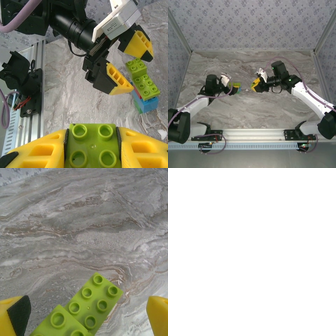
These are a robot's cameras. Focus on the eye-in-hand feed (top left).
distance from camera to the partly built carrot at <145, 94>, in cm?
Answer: 24.0
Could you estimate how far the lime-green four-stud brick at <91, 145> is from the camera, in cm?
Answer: 8.1
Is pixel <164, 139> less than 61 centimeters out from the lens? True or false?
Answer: true
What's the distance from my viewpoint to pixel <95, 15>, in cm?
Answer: 63.6
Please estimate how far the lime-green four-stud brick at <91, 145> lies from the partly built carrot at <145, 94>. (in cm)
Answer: 19.2
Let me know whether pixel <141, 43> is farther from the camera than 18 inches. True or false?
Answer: false
